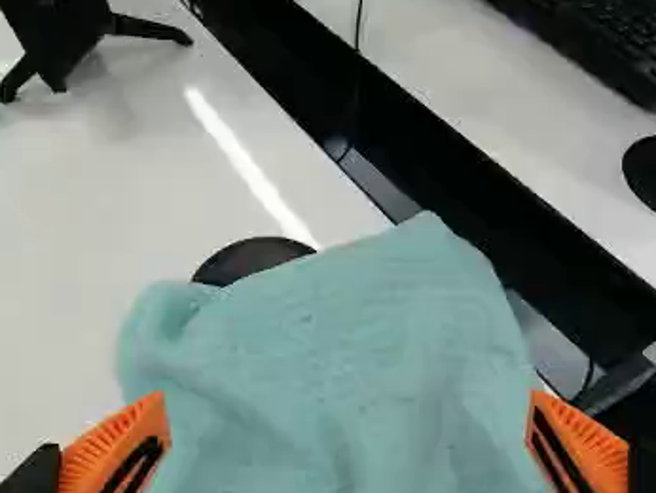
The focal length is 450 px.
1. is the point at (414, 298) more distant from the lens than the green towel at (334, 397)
yes
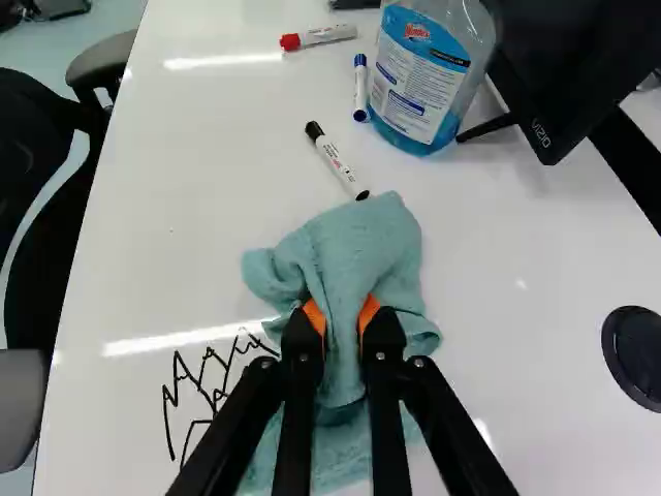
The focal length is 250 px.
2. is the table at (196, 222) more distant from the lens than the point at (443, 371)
yes
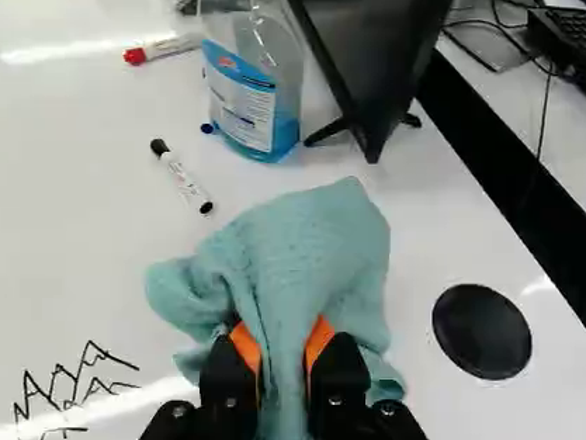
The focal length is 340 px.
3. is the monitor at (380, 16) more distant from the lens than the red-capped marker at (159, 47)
no
